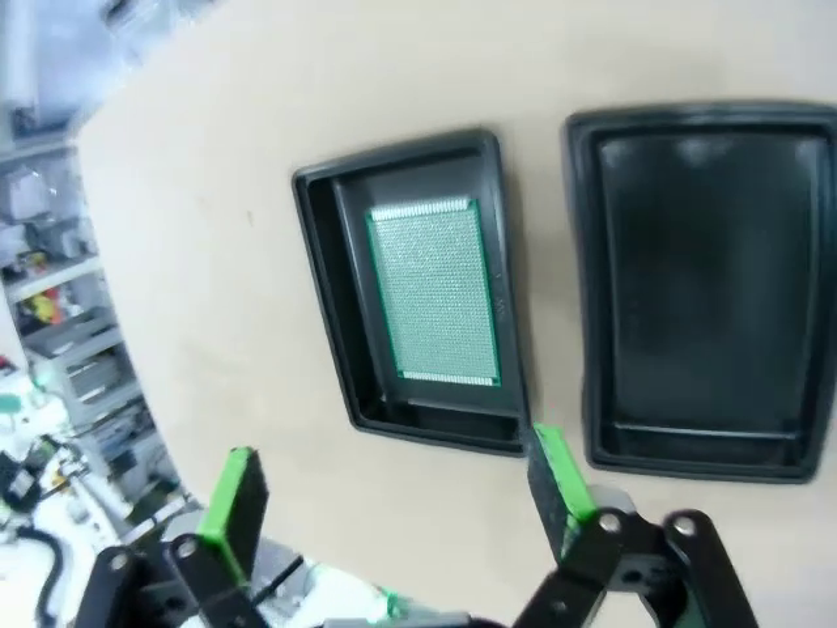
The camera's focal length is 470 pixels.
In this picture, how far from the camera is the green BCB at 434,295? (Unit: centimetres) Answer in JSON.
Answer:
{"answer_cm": 30.0}
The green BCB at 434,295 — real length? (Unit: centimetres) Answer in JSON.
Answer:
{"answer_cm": 12.2}
